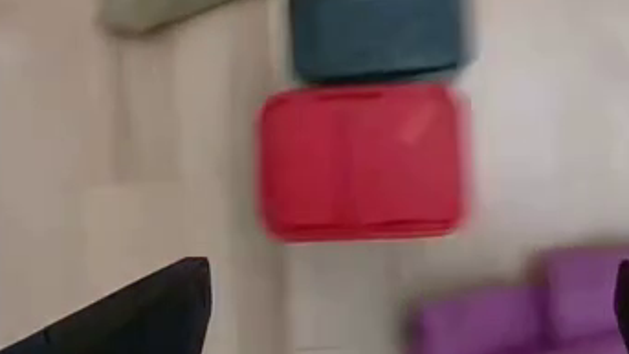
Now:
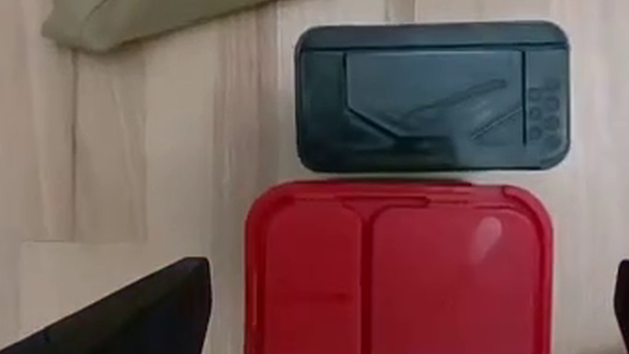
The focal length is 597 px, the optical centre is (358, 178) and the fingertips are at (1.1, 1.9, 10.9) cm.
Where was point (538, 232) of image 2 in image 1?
[452, 111]
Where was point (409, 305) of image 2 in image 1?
[371, 166]
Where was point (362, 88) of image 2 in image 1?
[330, 24]
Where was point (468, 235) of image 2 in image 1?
[407, 115]
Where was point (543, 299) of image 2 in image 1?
[461, 156]
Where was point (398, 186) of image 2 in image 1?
[358, 87]
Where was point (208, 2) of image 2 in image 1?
out of view
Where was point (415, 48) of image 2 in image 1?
out of view
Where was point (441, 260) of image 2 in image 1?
[390, 133]
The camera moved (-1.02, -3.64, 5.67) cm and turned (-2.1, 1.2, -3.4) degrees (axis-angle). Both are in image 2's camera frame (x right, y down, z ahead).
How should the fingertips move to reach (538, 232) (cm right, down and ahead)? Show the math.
Same point in image 1: (452, 111)
Lens distortion: small
Without the rotation = (452, 111) rotated by (2.1, -1.2, 3.4) degrees = (444, 94)
Shift in y = 94 - 232 = -138 px
Pixels from centre = 94 - 178 = -84 px
Depth = (focal length * move down - pixels from centre * move ahead) / shift = (597 * (-3.64) - (-84) * 5.67) / (-138) = (-2173.08 - (-476.28)) / (-138) = -1696.8 / (-138) = 12.3 cm
Right of the camera = (x - centre x) * depth / focal length = (538 - 358) * 12.3 / 597 = 3.7 cm
Down from the camera = (y - centre y) * depth / focal length = (232 - 178) * 12.3 / 597 = 1.1 cm
From the fingertips = (right, down, depth) - fingertips = (3.7, 1.1, 12.3) - (1.1, 1.9, 10.9) = (2.6, -0.8, 1.4) cm
Would closing now pinch that exact spot? maybe
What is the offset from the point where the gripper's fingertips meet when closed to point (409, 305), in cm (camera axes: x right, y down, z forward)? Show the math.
Same point in image 1: (371, 166)
Lens distortion: small
Without the rotation = (371, 166) rotated by (2.1, -1.2, 3.4) degrees = (360, 145)
Shift in y = 145 - 305 = -160 px
Pixels from centre = 145 - 178 = -33 px
Depth = (focal length * move down - pixels from centre * move ahead) / shift = (597 * (-3.64) - (-33) * 5.67) / (-160) = (-2173.08 - (-187.11)) / (-160) = -1985.97 / (-160) = 12.4 cm
Right of the camera = (x - centre x) * depth / focal length = (409 - 358) * 12.4 / 597 = 1.1 cm
Down from the camera = (y - centre y) * depth / focal length = (305 - 178) * 12.4 / 597 = 2.6 cm
From the fingertips = (right, down, depth) - fingertips = (1.1, 2.6, 12.4) - (1.1, 1.9, 10.9) = (0.0, 0.7, 1.5) cm
Would closing now pinch that exact spot? maybe
